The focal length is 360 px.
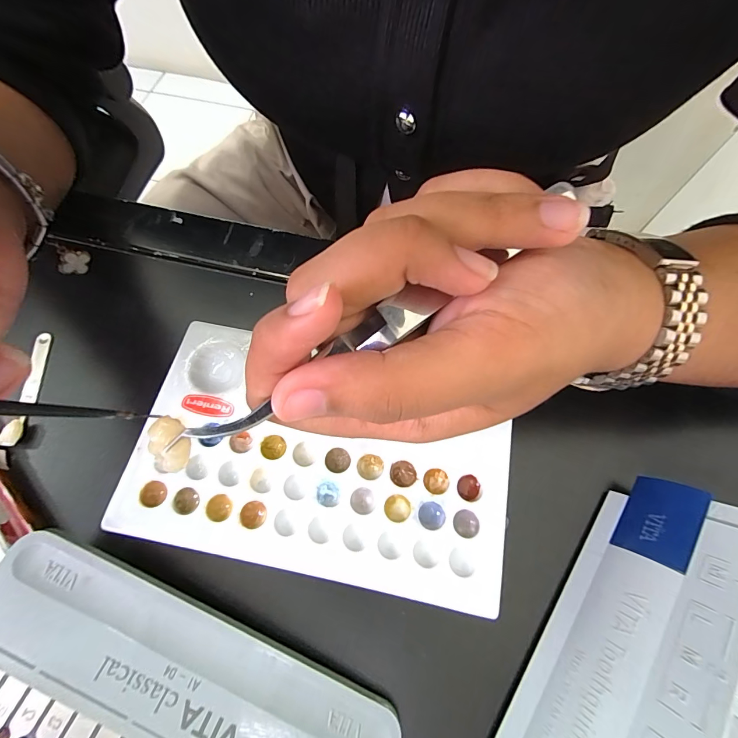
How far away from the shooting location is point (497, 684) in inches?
5.11

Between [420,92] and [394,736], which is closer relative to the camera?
[394,736]

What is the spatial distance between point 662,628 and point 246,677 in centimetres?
13.5

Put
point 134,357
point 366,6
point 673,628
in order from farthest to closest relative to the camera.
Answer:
1. point 134,357
2. point 366,6
3. point 673,628

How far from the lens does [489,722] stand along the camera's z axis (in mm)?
125

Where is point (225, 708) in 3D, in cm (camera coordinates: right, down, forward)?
(-4.6, 11.0, 11.8)

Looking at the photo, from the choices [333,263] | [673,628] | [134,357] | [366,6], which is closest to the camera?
[333,263]

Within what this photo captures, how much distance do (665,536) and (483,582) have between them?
0.216ft

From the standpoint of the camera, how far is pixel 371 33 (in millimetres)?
158

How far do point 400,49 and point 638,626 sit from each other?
23.9 cm

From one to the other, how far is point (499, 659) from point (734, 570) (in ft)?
0.268

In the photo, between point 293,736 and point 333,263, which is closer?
point 333,263

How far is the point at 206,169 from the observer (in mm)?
372

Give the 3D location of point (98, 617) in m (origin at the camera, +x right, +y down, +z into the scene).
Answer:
(-0.092, 0.084, 0.123)

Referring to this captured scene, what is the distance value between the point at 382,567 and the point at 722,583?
0.107 meters

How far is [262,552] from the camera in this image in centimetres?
13.7

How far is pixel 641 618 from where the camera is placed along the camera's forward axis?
0.388ft

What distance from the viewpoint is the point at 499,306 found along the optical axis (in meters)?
0.084

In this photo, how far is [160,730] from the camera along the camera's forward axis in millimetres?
114

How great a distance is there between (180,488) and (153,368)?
0.152 meters

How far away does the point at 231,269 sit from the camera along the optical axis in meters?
0.197

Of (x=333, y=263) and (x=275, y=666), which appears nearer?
(x=333, y=263)

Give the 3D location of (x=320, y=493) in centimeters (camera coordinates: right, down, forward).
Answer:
(-2.0, 5.0, 14.6)
